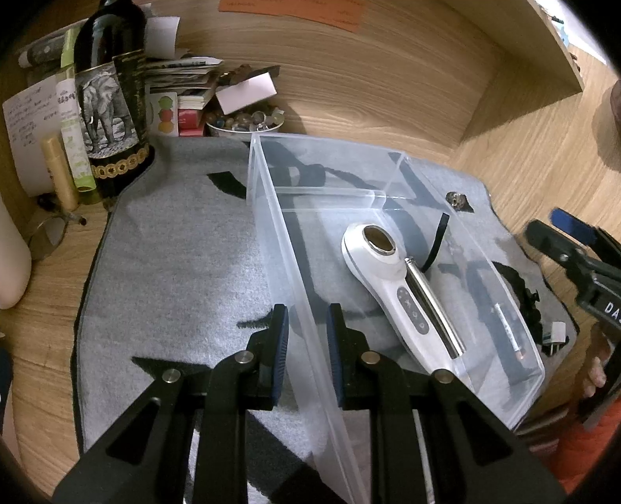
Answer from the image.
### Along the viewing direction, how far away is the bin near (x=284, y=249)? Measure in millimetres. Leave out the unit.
113

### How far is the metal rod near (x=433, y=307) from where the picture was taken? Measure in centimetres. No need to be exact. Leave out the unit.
18

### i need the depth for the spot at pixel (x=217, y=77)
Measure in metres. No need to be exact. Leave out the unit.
0.22

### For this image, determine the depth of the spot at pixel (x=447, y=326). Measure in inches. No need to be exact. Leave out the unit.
7

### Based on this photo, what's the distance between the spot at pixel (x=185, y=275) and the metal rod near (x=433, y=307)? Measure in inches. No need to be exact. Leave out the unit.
8

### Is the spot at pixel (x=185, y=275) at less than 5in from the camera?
No

